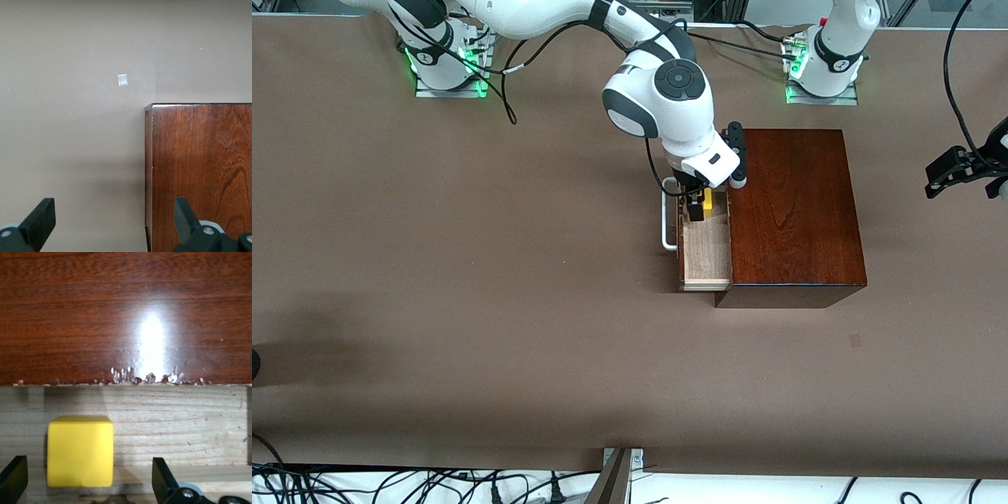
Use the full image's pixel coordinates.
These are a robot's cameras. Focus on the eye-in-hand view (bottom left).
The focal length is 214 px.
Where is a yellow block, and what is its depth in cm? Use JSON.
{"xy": [80, 451], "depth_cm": 16.1}
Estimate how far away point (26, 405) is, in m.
0.20
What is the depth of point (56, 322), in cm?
12.5
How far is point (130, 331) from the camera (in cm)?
12.7
